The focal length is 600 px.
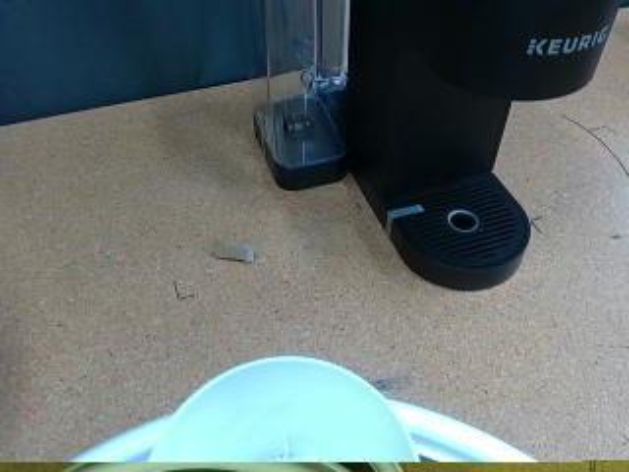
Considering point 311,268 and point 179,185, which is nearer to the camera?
point 311,268

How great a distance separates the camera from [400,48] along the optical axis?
449 mm

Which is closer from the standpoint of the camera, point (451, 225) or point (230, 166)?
point (451, 225)

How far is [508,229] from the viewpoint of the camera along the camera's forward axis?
1.753 ft

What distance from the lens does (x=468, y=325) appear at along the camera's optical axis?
19.65 inches

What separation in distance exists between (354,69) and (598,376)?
32.3cm

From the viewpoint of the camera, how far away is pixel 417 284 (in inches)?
20.79

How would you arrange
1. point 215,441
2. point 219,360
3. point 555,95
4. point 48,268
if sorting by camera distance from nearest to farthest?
point 215,441, point 555,95, point 219,360, point 48,268

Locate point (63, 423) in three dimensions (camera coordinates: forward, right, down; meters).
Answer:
(0.435, -0.187, 0.135)

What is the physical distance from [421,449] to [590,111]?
589 mm

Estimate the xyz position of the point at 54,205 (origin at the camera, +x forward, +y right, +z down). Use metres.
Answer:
(0.588, -0.262, -0.029)

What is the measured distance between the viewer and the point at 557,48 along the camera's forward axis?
0.36 meters

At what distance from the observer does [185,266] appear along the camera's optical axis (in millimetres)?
538

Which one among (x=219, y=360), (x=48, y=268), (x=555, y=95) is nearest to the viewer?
(x=555, y=95)

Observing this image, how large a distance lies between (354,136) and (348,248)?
0.11 metres

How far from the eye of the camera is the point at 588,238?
0.57m

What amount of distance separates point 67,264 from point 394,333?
0.29m

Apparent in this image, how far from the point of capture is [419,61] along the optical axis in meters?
0.46

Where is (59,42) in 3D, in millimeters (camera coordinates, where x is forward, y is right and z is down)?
(652, -284, -207)

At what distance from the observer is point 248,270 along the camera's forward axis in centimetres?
53.6

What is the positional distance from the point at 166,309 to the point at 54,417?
115 millimetres

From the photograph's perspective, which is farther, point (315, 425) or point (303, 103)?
point (303, 103)

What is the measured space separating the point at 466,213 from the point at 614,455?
22.6 cm
